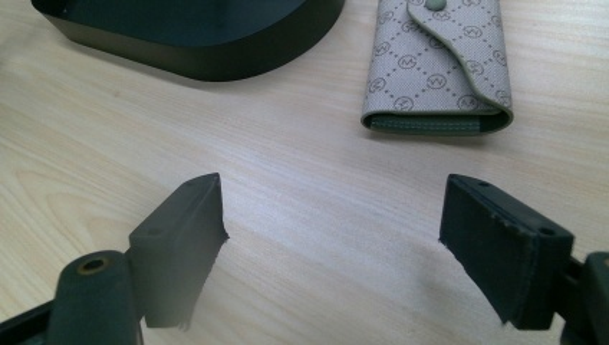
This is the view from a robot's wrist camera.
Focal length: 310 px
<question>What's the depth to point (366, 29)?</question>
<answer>About 200 mm.</answer>
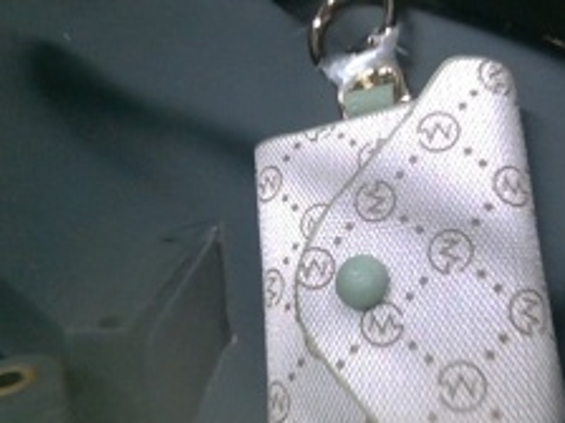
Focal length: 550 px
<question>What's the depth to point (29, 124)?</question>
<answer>About 205 mm.</answer>
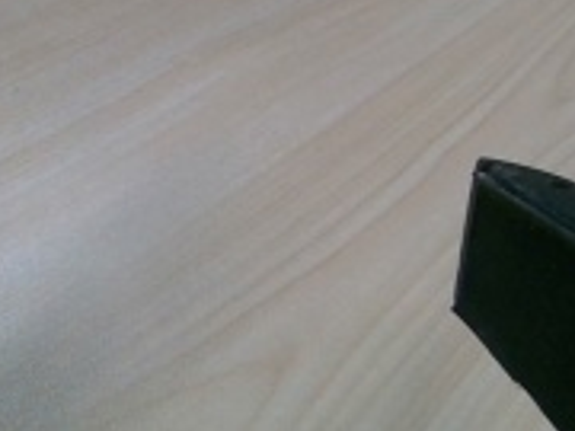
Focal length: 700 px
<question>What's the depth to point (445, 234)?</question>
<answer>About 199 mm.</answer>
